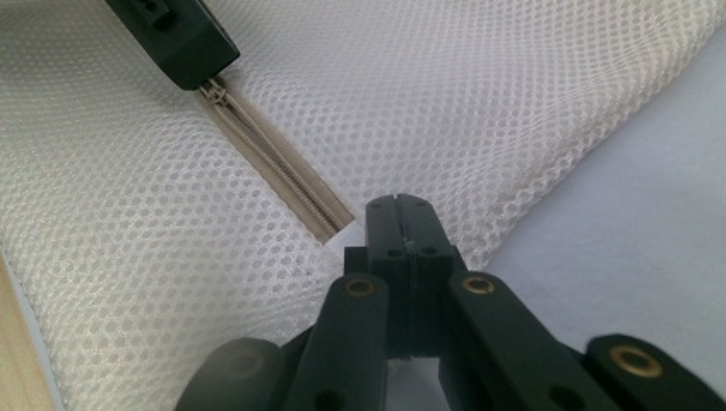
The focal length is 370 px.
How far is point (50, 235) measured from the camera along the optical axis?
0.111 m

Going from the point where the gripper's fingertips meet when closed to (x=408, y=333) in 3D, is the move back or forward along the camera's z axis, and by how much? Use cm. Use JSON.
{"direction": "back", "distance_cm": 3.3}

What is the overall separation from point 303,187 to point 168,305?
0.163 feet

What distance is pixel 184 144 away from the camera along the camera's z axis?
132mm

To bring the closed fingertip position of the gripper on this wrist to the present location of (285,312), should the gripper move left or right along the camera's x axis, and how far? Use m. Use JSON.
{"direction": "left", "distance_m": 0.029}

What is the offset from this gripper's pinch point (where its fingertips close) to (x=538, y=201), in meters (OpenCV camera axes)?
(0.045, -0.010, 0.000)

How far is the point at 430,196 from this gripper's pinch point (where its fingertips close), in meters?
0.017

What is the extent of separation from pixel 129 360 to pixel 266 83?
0.367ft

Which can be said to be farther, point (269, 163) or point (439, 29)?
point (439, 29)

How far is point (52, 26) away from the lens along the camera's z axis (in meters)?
0.170

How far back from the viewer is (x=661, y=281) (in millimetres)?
119

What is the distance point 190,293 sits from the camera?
97 millimetres

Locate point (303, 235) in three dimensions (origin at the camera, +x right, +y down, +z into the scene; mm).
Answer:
(-16, 8, 106)

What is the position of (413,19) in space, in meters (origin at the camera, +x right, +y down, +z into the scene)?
(0.026, -0.094, 0.186)

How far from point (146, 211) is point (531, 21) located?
0.592ft

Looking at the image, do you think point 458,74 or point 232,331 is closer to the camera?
point 232,331

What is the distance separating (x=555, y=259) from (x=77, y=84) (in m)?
0.205

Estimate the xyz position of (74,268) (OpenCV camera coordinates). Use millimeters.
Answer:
(-80, 17, 103)

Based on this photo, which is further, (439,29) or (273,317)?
(439,29)

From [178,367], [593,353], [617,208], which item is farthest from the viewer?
[617,208]

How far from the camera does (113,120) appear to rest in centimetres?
14.9

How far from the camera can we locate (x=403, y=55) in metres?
0.167

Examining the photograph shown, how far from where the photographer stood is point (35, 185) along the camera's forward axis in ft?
0.412

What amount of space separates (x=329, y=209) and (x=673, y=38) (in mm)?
156

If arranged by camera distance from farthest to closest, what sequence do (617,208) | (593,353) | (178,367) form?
(617,208) > (178,367) > (593,353)

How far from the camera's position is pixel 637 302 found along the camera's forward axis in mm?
116

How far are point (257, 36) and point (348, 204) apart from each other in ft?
0.377
